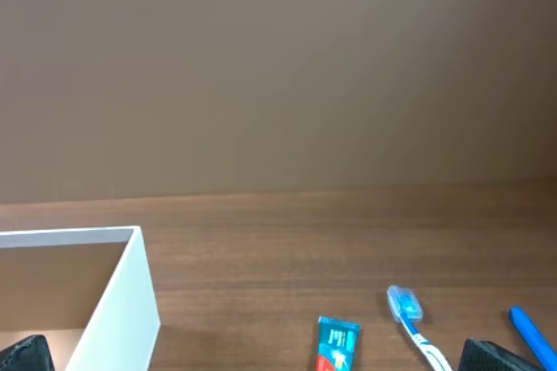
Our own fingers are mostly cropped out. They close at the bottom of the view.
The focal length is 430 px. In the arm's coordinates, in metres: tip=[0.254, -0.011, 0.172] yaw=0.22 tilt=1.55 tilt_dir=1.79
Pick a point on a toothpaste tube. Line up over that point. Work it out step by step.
Toothpaste tube: at (339, 332)
Where the gripper would land: below the image
Gap right in the image ≈ 0.050 m
Gap up in the image ≈ 0.198 m
Image right, in the arm's axes = (cos(yaw), sin(yaw)) = (cos(0.22), sin(0.22)) = (0.976, 0.218)
Image up, in the arm's axes = (-sin(yaw), cos(yaw)) = (-0.218, 0.976)
Move = gap right × image right + gap up × image up = 0.050 × (0.976, 0.218) + 0.198 × (-0.218, 0.976) = (0.006, 0.204) m
New position = tip + move = (0.254, -0.011) + (0.006, 0.204) = (0.260, 0.193) m
Length of the move = √(0.006² + 0.204²) = 0.204 m
Lined up to begin with (within 0.02 m)? 0.204 ≥ 0.02, so no
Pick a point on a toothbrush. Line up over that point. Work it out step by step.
Toothbrush: at (403, 302)
Where the gripper would land: below the image
Gap right in the image ≈ 0.112 m
Gap up in the image ≈ 0.232 m
Image right, in the arm's axes = (cos(yaw), sin(yaw)) = (cos(0.22), sin(0.22)) = (0.976, 0.218)
Image up, in the arm's axes = (-sin(yaw), cos(yaw)) = (-0.218, 0.976)
Move = gap right × image right + gap up × image up = 0.112 × (0.976, 0.218) + 0.232 × (-0.218, 0.976) = (0.059, 0.251) m
New position = tip + move = (0.254, -0.011) + (0.059, 0.251) = (0.313, 0.240) m
Length of the move = √(0.059² + 0.251²) = 0.258 m
Lined up to begin with (within 0.02 m)? 0.258 ≥ 0.02, so no
